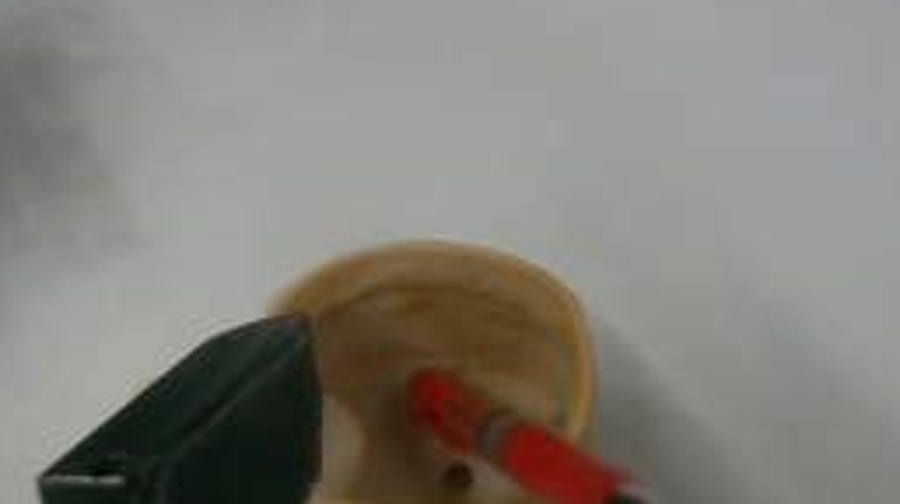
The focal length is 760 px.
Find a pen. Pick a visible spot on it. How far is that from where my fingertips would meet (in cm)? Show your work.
Where the fingertips would meet: pixel (619, 358), depth ≈ 11.2 cm
Pen: pixel (569, 481), depth ≈ 14.4 cm
Forward = object depth − fingertip depth = 14.4 − 11.2 = 3.2 cm
Right of the fingertips ≈ -0.7 cm
Down from the fingertips ≈ 2.5 cm
Straight-line distance = √(forward² + right² + down²) = √(3.2² + (-0.7)² + 2.5²) = 4.1 cm
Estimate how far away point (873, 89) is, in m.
0.307
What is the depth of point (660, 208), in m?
0.281
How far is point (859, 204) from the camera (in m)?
0.277
